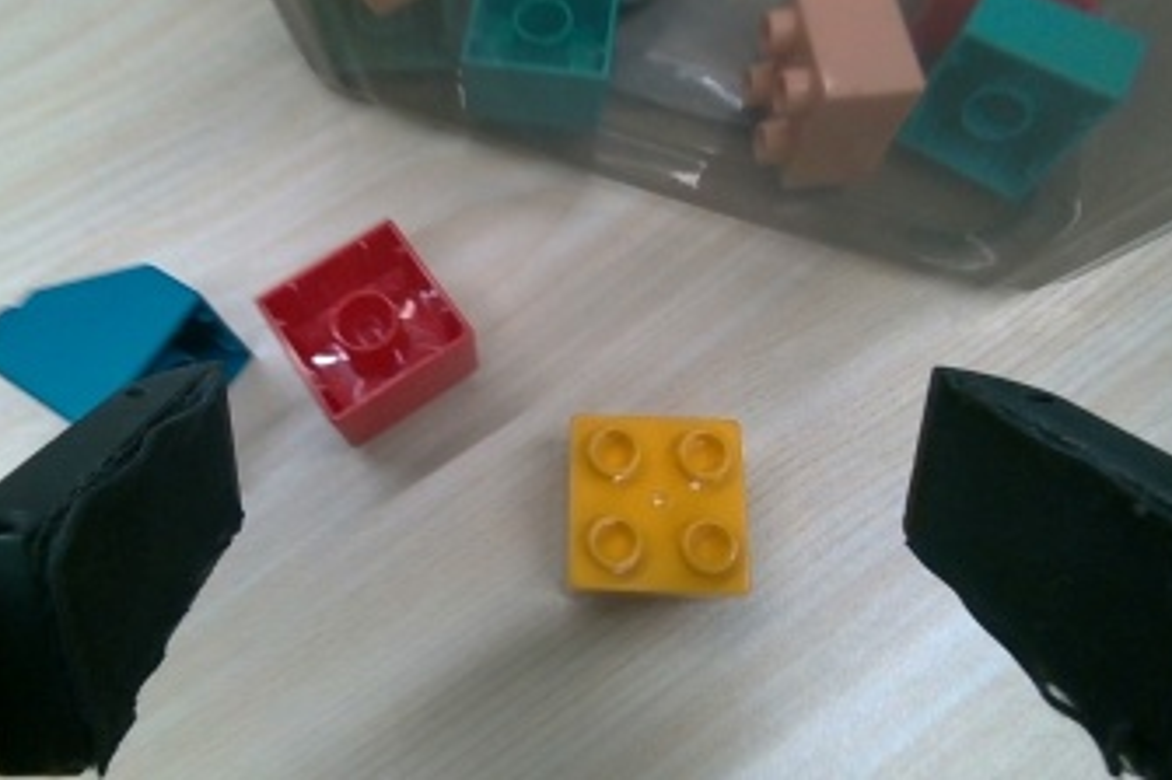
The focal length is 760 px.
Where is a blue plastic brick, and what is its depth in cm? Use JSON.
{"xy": [96, 337], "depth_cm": 13.9}
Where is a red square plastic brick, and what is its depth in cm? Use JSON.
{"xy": [365, 327], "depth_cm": 15.6}
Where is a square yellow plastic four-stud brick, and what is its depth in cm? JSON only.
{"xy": [659, 505], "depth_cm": 13.7}
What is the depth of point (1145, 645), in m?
0.063
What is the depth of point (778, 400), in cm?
16.3
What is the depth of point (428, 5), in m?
0.159
